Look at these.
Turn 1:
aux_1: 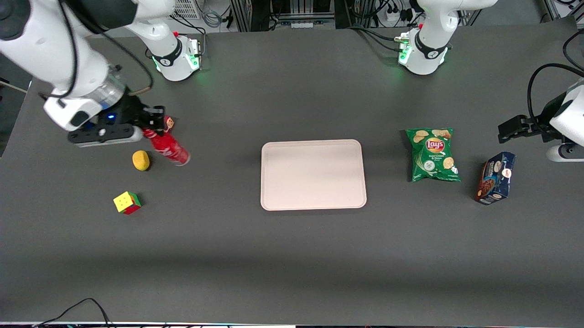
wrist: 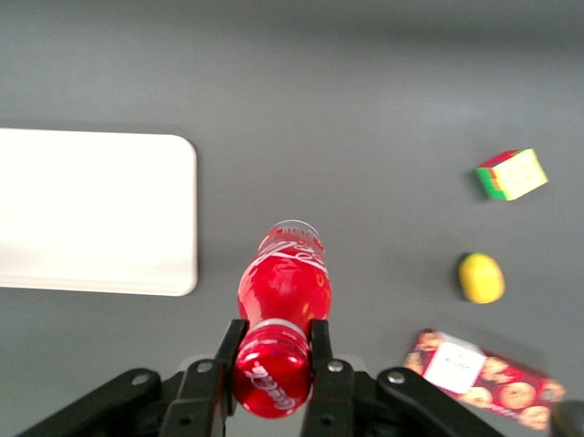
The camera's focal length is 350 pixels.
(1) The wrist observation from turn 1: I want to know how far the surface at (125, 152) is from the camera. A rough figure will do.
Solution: 57cm
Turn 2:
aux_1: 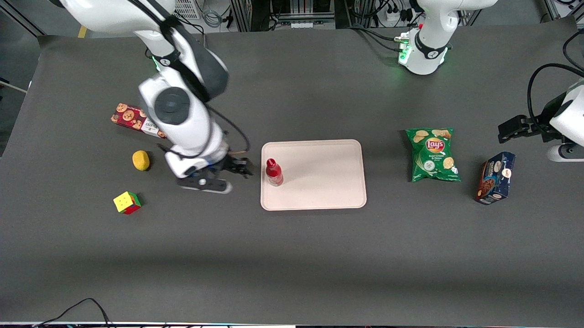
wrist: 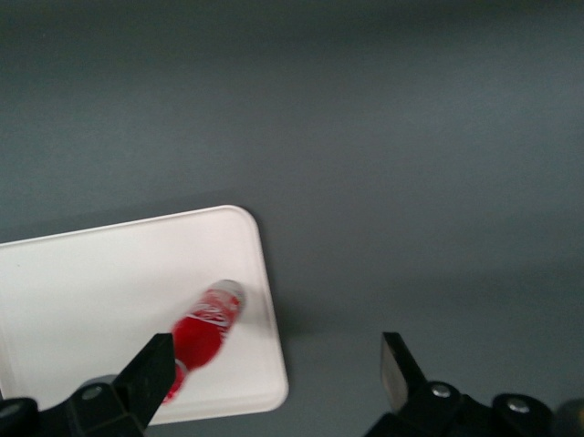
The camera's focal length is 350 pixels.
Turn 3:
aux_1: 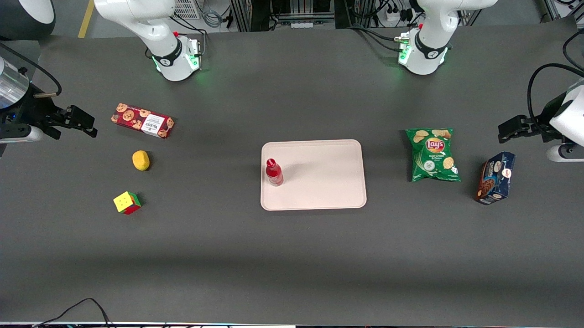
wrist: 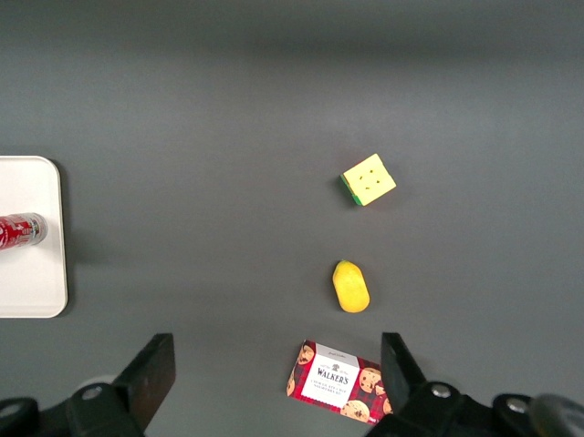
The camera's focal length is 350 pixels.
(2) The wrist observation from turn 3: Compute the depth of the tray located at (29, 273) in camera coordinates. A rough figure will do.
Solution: 58cm
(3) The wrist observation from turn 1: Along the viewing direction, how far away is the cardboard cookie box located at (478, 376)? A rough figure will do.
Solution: 56cm
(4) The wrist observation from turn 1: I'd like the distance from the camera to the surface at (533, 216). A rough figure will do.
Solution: 57cm
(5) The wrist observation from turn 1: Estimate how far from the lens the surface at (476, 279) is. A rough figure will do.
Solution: 54cm
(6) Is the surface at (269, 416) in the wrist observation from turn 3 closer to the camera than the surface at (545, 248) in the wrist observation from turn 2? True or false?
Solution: false
